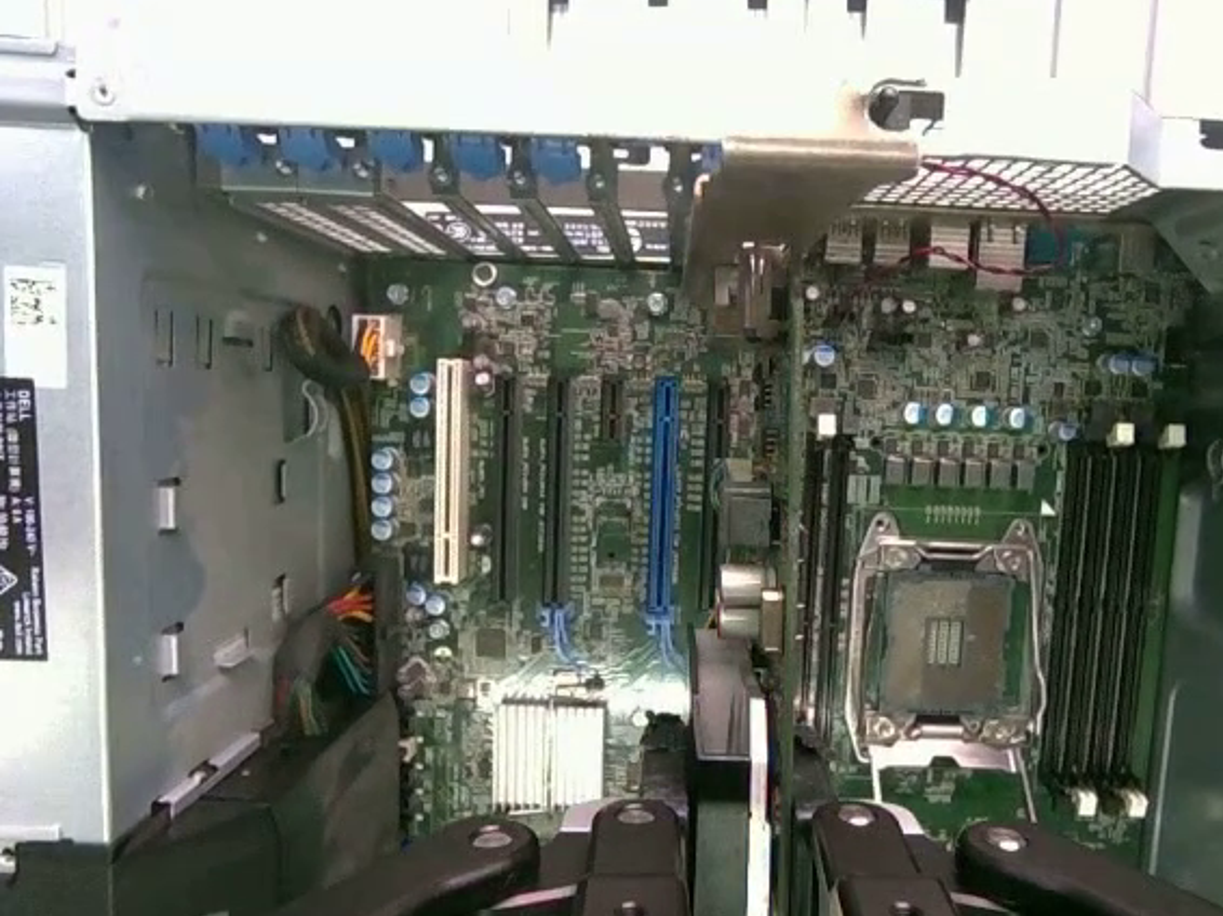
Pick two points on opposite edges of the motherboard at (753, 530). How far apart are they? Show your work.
Actual span ≈ 31.8 cm
Opposite edges: (372, 517), (1171, 546)
Apparent span = √((1171 − 372)² + (546 − 517)²) = 800 px
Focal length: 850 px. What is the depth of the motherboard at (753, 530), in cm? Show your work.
Distance from the camera = focal length × actual span ÷ apparent span = 850 × 31.8 ÷ 800 = 33.8 cm
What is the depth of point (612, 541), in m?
0.338
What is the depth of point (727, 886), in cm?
12.0
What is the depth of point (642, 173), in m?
0.220
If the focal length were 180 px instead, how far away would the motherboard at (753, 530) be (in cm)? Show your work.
Distance from the camera = focal length × actual span ÷ apparent span = 180 × 31.8 ÷ 800 = 7.2 cm
